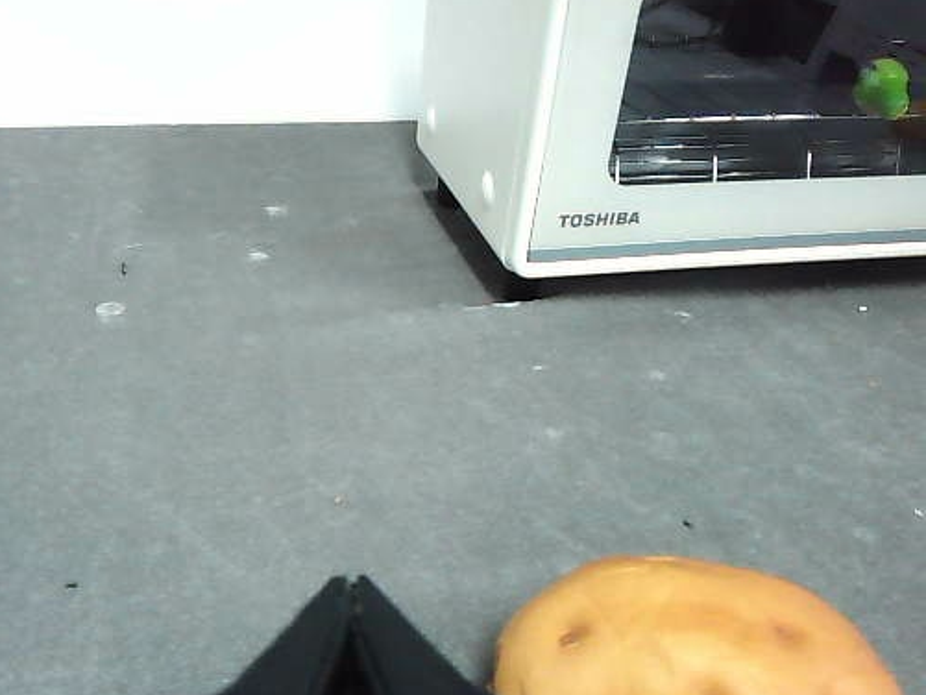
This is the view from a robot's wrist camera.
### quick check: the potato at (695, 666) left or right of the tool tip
The answer is right.

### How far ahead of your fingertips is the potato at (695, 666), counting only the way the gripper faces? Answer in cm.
5.7 cm.

